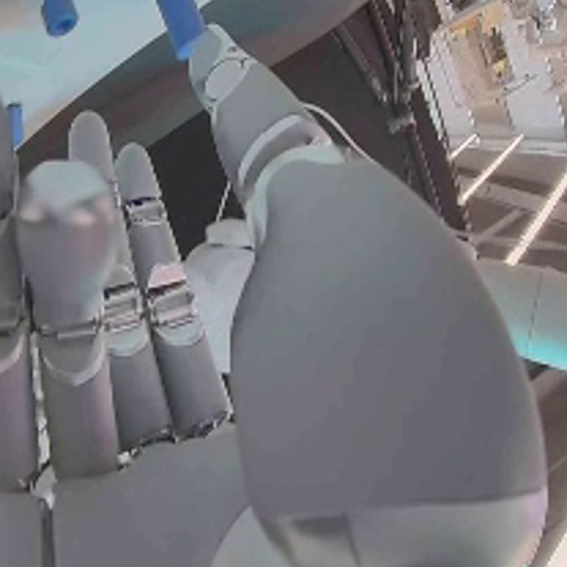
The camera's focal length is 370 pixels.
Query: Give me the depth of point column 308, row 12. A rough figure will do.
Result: 16 inches
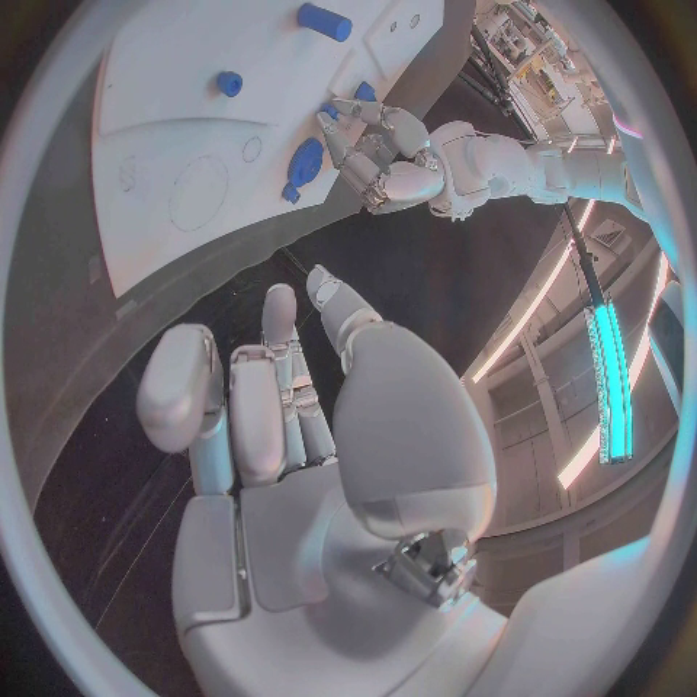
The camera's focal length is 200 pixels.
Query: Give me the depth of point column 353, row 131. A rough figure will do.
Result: 11 inches
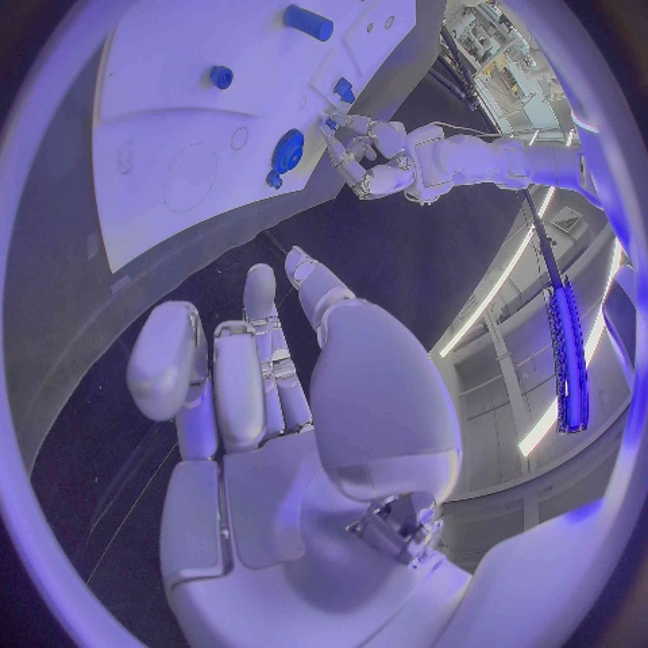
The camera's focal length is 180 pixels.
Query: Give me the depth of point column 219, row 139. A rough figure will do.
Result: 5 inches
